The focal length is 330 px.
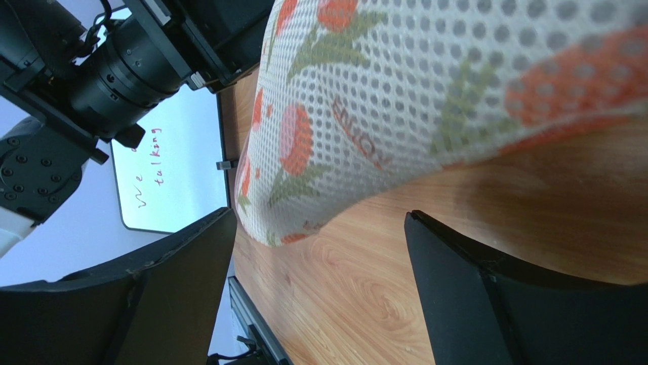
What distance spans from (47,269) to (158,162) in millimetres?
305

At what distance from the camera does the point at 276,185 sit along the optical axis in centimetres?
12.4

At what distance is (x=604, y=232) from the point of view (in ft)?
0.334

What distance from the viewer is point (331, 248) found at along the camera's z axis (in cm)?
27.8

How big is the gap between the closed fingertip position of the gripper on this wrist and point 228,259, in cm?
4.4

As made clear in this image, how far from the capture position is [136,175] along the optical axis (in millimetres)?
629

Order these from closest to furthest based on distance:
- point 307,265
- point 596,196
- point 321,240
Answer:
1. point 596,196
2. point 321,240
3. point 307,265

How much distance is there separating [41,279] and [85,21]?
0.500 m

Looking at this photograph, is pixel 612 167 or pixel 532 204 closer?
pixel 612 167

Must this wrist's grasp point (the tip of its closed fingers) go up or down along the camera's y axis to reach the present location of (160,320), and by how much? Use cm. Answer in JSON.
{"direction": "down", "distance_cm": 1.9}

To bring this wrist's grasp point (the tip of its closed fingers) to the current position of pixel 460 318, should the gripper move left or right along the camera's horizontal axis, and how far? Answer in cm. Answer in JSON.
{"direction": "right", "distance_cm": 4.0}

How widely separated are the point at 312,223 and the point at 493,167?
78mm

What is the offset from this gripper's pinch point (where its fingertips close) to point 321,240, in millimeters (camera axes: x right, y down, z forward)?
(2, 35, 144)

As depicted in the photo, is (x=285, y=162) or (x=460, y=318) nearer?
(x=460, y=318)

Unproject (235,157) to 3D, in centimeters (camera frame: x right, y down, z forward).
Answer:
(-14.2, -3.9, 54.7)

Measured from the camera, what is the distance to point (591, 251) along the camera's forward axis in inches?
4.17

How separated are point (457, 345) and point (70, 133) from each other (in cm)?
27.6

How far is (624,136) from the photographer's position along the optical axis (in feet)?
0.312

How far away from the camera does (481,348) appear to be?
0.261 feet

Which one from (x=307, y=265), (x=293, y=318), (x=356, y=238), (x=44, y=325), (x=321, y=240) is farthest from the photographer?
(x=293, y=318)

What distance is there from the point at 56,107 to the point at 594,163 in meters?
0.314

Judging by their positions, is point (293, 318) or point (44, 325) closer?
point (44, 325)

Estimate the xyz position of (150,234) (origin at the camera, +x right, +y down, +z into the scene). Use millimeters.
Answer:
(-366, 115, 702)

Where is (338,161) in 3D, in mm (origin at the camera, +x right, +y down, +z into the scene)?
(6, -6, 97)

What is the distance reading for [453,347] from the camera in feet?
0.316

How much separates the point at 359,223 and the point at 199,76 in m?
0.147

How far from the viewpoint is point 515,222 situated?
5.04 inches
